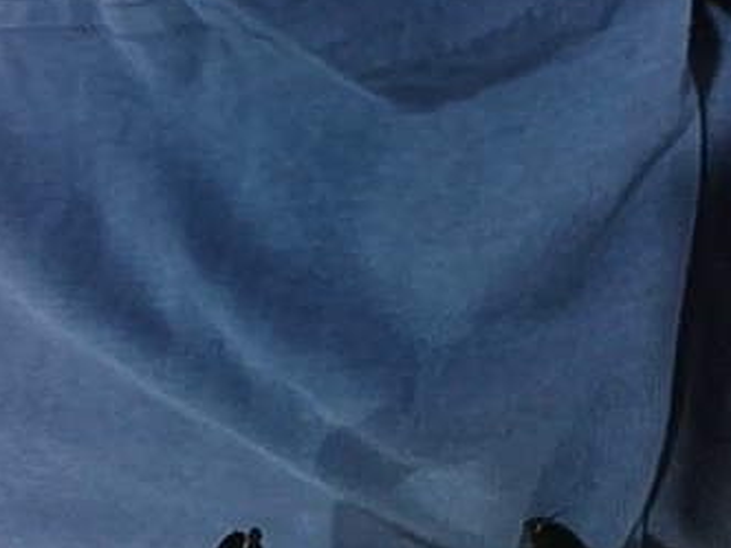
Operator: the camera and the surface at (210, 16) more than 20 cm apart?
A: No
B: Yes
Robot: A
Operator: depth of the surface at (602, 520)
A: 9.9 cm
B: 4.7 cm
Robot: A
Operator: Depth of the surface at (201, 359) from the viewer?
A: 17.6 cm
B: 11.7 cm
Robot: B
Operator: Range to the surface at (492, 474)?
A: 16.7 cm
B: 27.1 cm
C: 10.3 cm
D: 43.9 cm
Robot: C
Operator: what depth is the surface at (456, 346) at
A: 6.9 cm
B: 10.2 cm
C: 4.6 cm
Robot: B
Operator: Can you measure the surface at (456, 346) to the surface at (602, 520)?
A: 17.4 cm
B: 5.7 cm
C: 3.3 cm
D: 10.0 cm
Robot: C
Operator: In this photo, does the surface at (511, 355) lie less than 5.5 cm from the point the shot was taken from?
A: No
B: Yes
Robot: A
